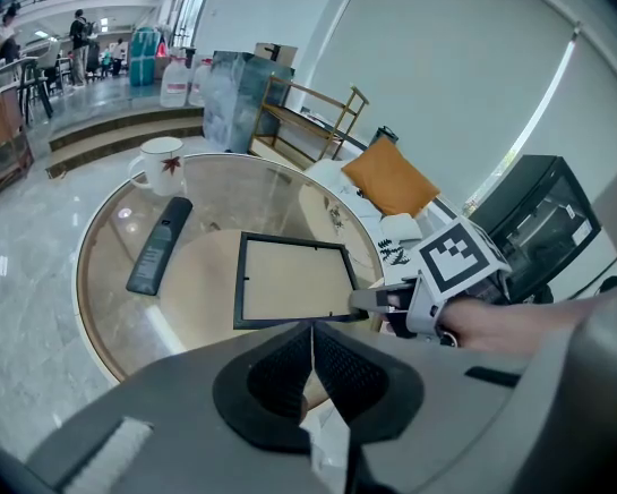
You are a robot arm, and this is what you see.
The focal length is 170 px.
From the viewpoint of this shot, is the point at (404, 212) under 50 cm away? Reply YES or NO.
=> NO
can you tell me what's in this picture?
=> it's a wide-angle view from a gripper over a round glass table holding a mug, a dark remote-like object and a black frame, with a hand-held gripper on the right and a big room with people in the background.
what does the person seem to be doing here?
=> they seem to be using grippers to handle the black frame on the table.
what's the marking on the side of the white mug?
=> it has a dark reddish leaf-like design on it.
